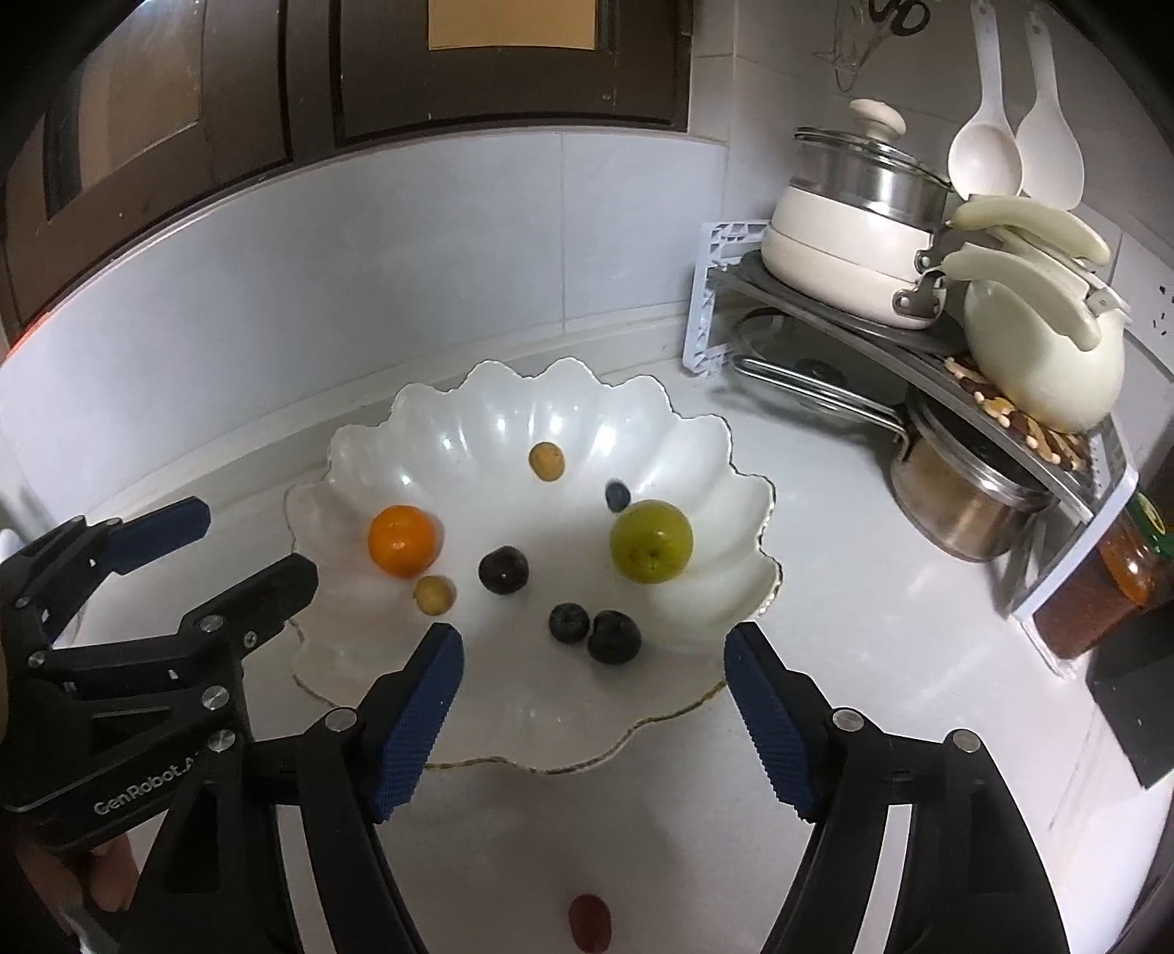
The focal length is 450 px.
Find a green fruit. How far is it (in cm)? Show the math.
Location: (650, 534)
Edges: (610, 541), (693, 541)
Apparent size = 693 - 610 = 83 px
Actual size ~ 4.6 cm
Depth = focal length * actual size / apparent size = 450 * 4.6 / 83 = 24.9 cm
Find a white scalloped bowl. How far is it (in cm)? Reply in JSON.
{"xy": [536, 704], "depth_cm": 21.3}
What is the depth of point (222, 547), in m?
0.283
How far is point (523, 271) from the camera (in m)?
0.350
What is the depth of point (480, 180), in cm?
27.6
